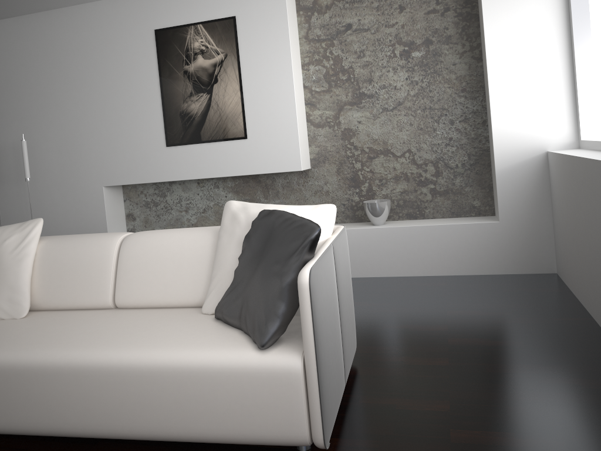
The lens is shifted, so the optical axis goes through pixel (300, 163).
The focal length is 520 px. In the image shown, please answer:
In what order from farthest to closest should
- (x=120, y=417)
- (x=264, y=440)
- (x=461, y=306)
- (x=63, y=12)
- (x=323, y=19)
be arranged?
(x=63, y=12), (x=323, y=19), (x=461, y=306), (x=120, y=417), (x=264, y=440)

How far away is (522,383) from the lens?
2148 millimetres

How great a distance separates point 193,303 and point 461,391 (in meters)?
1.22

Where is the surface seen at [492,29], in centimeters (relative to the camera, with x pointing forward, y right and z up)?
(370, 137, 96)

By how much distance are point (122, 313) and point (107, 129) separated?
2.57 meters

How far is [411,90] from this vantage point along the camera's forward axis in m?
4.14

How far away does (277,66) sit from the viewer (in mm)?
4138

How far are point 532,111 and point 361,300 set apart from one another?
1792mm

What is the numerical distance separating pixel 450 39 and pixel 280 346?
9.95ft

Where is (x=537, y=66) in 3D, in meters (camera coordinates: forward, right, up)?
(3.63, 1.67, 0.68)

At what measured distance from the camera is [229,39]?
13.9 ft

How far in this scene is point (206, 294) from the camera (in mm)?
2367

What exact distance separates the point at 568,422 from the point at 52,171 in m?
4.45

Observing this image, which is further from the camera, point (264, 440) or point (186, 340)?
point (186, 340)

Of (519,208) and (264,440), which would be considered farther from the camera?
(519,208)

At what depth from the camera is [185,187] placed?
4.72 meters

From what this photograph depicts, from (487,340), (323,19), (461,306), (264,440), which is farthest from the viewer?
(323,19)

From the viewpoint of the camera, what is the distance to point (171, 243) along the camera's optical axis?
249 cm

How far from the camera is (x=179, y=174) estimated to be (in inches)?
174

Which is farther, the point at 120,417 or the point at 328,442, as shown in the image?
the point at 120,417

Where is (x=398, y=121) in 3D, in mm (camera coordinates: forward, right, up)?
(4181, 795, 341)

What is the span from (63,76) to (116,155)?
2.94 ft

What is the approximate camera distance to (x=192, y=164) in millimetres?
4385
